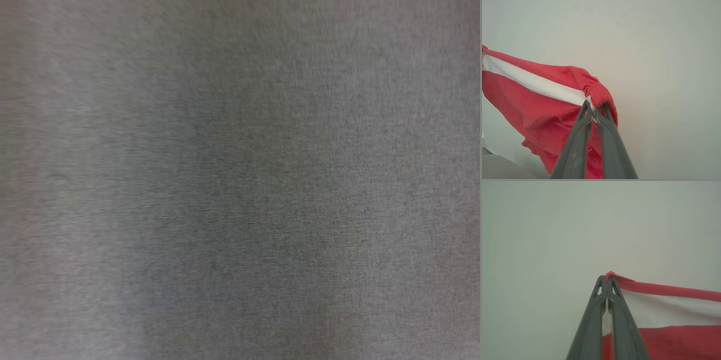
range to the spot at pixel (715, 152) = 235 mm
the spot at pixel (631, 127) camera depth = 318 mm
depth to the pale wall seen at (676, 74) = 258 mm
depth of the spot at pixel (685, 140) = 260 mm
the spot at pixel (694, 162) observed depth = 255 mm
